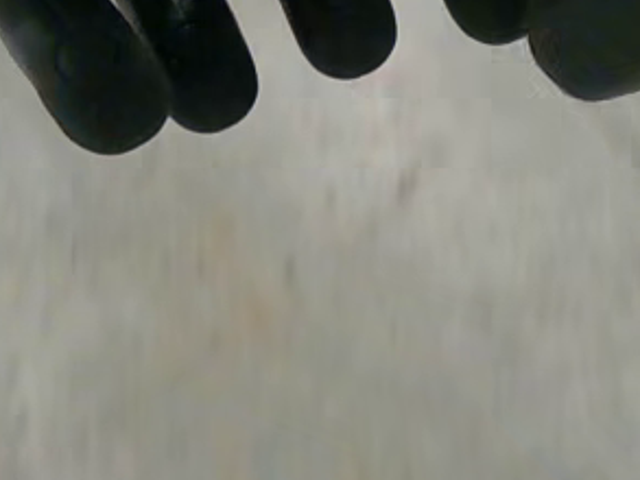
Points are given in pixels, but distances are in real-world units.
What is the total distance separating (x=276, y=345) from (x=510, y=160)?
0.211 m

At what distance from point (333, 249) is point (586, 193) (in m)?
0.181

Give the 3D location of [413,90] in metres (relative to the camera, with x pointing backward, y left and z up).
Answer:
(-0.638, -0.071, 0.113)

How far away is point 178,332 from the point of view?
0.563 m

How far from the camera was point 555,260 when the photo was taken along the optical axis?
569 millimetres

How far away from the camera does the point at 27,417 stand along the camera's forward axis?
1.801ft

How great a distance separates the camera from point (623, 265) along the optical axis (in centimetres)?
56.2

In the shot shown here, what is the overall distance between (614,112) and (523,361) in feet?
0.678

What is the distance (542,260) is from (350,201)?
0.447 feet

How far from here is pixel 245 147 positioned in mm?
626

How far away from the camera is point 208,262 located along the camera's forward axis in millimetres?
584

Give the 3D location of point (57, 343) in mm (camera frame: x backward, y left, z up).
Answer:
(-567, 168, -65)

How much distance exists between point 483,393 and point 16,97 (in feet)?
1.324

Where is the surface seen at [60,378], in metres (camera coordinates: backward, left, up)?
(-0.558, 0.163, -0.086)

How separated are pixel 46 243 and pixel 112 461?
158 mm

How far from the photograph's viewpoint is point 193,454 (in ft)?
1.736

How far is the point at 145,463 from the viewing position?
1.739 feet

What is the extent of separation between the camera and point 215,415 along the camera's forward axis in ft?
1.764
